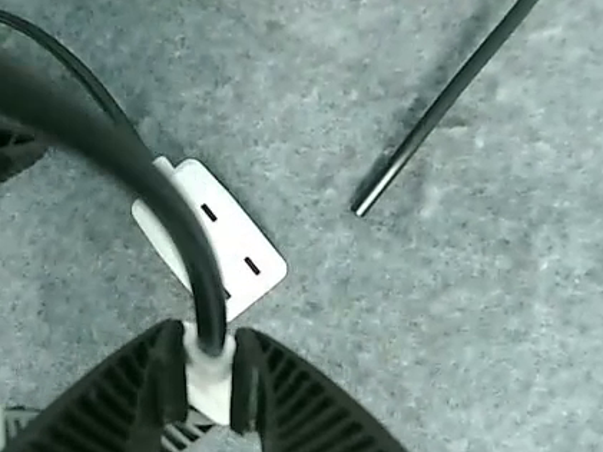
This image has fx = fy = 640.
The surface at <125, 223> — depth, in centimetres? approx. 22.1 centimetres
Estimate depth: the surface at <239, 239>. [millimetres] approx. 203 millimetres
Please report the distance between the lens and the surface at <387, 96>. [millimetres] approx. 218 millimetres
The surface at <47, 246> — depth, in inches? approx. 8.7 inches
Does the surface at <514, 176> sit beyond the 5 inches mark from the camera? yes
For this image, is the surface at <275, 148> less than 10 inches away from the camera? yes
